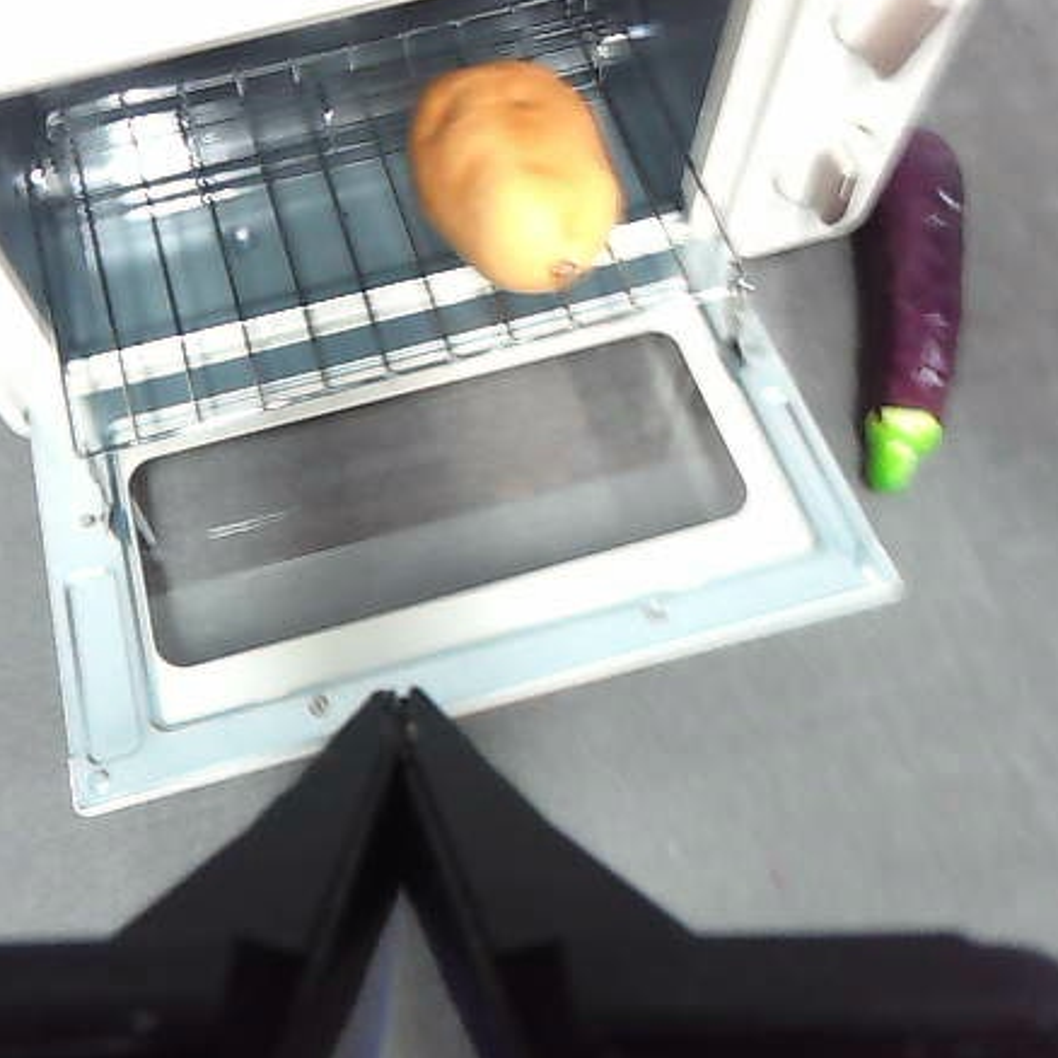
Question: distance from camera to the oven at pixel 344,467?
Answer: Its depth is about 46.4 cm.

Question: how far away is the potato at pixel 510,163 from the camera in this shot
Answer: It's about 35.6 cm away.

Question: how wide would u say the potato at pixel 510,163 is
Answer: Somewhere near 6.4 cm.

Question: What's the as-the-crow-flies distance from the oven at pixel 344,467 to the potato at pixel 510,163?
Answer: The distance is about 15.6 cm.

